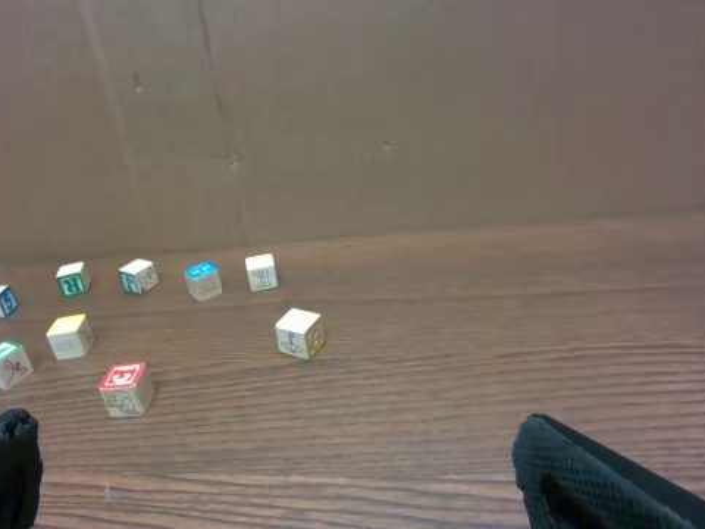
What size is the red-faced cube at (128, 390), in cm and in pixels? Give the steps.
Actual size: about 3.9 cm
Edges: (100, 390), (152, 390)
Size in the image = 152 - 100 = 52 px
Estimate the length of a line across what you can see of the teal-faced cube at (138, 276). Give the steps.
Actual size: about 4.1 cm
Edges: (121, 282), (155, 271)
Size in the image = sqrt((155 - 121)^2 + (282 - 271)^2) = 36 px
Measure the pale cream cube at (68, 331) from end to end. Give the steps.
Actual size: about 4.2 cm
Edges: (62, 317), (79, 356)
Size in the image = sqrt((79 - 62)^2 + (356 - 317)^2) = 43 px
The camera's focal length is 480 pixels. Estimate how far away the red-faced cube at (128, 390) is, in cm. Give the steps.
Depth = focal length * actual size / size in the image = 480 * 3.9 / 52 = 36.0 cm
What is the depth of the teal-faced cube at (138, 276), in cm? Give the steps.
Depth = focal length * actual size / size in the image = 480 * 4.1 / 36 = 54.7 cm
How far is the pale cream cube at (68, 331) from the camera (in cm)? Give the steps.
Depth = focal length * actual size / size in the image = 480 * 4.2 / 43 = 46.9 cm
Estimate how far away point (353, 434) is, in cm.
32.8
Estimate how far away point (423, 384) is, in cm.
36.0
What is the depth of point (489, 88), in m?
0.529
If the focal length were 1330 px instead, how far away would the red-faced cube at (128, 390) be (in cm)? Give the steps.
Depth = focal length * actual size / size in the image = 1330 * 3.9 / 52 = 99.8 cm
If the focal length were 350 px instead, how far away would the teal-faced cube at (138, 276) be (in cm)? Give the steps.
Depth = focal length * actual size / size in the image = 350 * 4.1 / 36 = 39.9 cm
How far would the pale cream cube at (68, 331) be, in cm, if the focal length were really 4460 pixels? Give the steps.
Depth = focal length * actual size / size in the image = 4460 * 4.2 / 43 = 435.6 cm
